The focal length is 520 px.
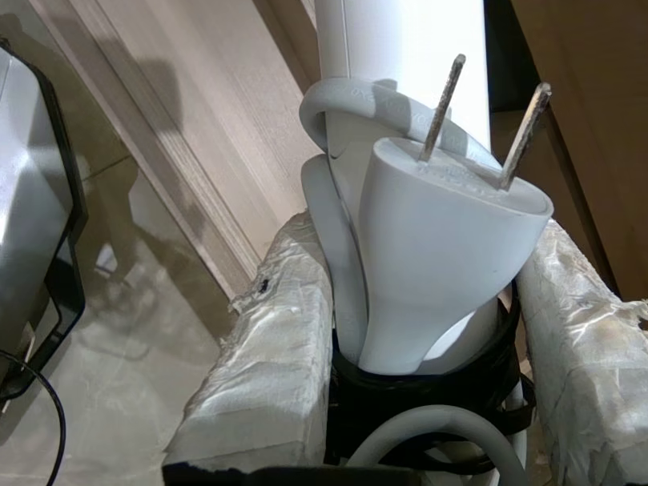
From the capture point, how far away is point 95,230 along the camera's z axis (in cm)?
82.8

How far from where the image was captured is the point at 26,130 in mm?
583

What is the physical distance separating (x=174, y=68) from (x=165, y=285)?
38.9 centimetres

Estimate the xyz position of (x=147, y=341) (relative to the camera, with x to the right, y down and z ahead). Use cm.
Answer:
(-27.6, 15.7, 86.3)

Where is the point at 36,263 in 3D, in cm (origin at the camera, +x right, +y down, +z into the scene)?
(-30.7, 2.2, 60.0)

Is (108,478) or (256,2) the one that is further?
(108,478)

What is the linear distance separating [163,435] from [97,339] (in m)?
0.187

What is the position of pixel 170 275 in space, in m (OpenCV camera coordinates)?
(-0.243, 0.052, 0.871)

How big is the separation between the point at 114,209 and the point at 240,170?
0.979 feet

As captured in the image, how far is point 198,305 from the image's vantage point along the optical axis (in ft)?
2.924

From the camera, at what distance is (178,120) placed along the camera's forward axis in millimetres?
605

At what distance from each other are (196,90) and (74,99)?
0.293 m

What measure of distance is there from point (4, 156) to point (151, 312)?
0.353 metres

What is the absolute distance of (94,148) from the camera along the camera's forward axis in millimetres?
812

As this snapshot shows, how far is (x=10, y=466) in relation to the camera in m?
0.807

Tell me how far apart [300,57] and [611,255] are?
1.455ft

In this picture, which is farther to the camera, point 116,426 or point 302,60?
point 116,426

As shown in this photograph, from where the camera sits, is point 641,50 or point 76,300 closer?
point 641,50

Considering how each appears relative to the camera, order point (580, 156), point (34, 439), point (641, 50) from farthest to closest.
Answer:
point (34, 439), point (580, 156), point (641, 50)

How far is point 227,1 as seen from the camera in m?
0.596

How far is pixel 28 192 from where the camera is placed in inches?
23.12

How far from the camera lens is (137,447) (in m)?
0.853

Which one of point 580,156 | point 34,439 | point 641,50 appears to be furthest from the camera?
point 34,439
